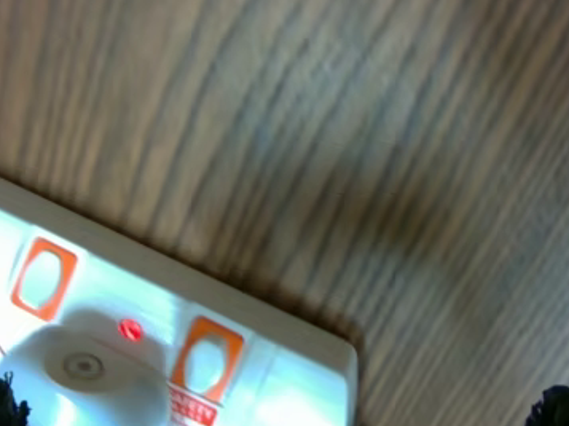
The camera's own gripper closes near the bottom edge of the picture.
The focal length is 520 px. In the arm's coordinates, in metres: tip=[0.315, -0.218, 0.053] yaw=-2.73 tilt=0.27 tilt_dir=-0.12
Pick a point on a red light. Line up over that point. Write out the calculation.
Red light: at (129, 327)
Spot straight below the gripper: (338, 279)
Error right in the picture ~ -0.057 m
Error up in the picture ~ -0.010 m
Picture right, in the arm's axes = (cos(yaw), sin(yaw)) = (cos(-2.73), sin(-2.73)) = (-0.916, -0.400)
Picture up, in the arm's axes = (-sin(yaw), cos(yaw)) = (0.400, -0.916)
Move = error right * picture right + error up * picture up = -0.057 * (-0.916, -0.400) + (-0.010) * (0.400, -0.916) = (0.048, 0.032) m
New position = tip + move = (0.315, -0.218) + (0.048, 0.032) = (0.363, -0.186) m
Length of the move = sqrt(0.048**2 + 0.032**2) = 0.058 m
Lined up before moving (within 0.02 m)? 0.058 >= 0.02, so no
